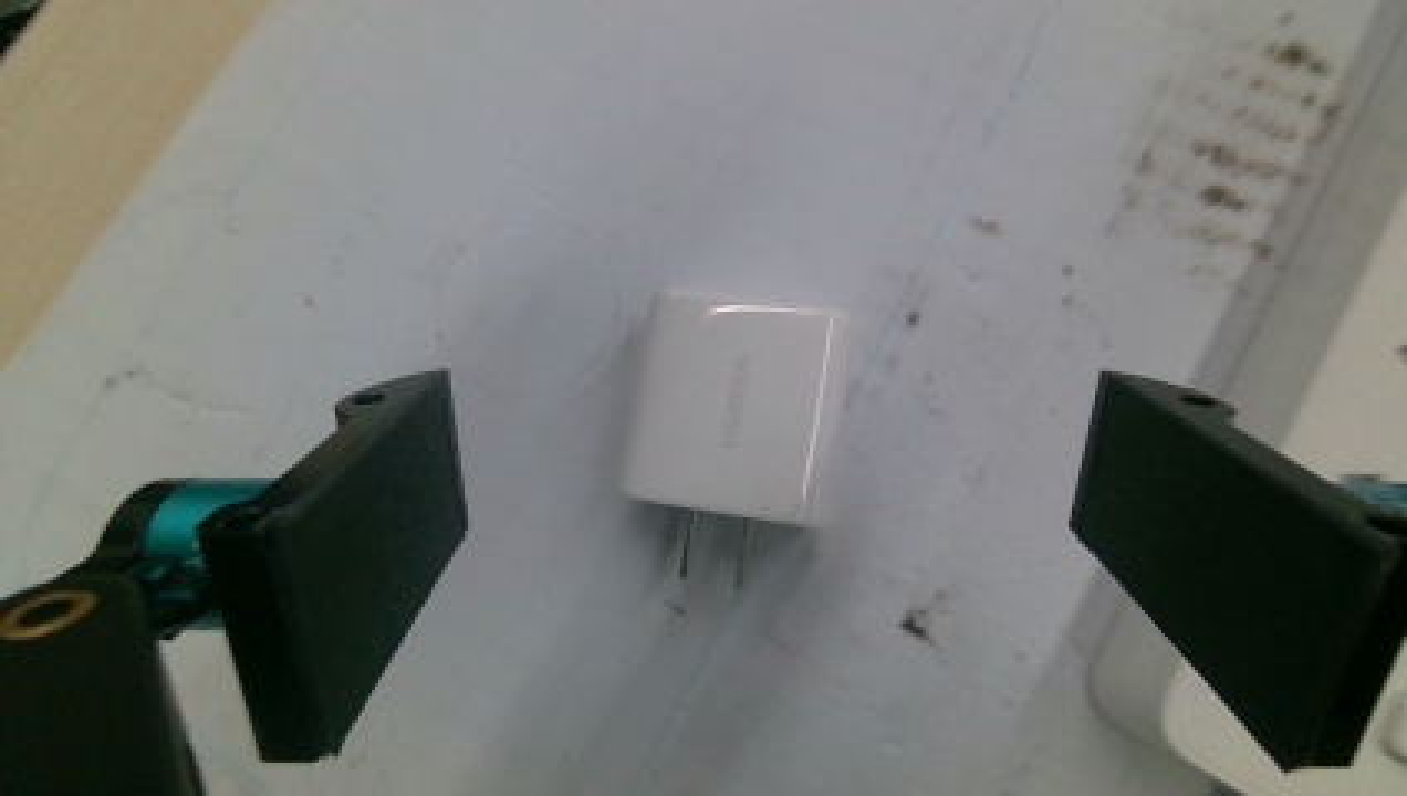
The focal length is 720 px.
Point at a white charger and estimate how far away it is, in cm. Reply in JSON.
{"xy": [738, 406], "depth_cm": 15.6}
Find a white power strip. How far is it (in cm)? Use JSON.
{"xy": [1163, 724], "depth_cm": 13.9}
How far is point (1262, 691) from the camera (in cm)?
7.3
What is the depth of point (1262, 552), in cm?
7.3
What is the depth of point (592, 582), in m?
0.18
